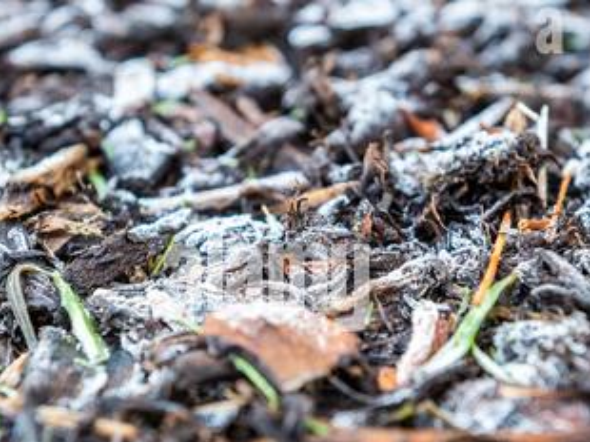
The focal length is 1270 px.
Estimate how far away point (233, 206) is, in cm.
34.2
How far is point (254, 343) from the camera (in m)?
0.261
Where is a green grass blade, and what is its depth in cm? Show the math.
Position in the image: (467, 330)
Opposite edges: (427, 376), (512, 275)
Size in the image = sqrt((512 - 427)^2 + (376 - 275)^2) = 132 px
Actual size: about 2.8 cm
Distance from the camera = focal length * actual size / size in the image = 1270 * 2.8 / 132 = 26.9 cm
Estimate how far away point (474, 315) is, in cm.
27.3
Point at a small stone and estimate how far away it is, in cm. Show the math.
Position in the image: (137, 155)
Opposite edges: (113, 130), (160, 178)
Size in the image = sqrt((160 - 113)^2 + (178 - 130)^2) = 67 px
Actual size: about 1.9 cm
Distance from the camera = focal length * actual size / size in the image = 1270 * 1.9 / 67 = 36.0 cm
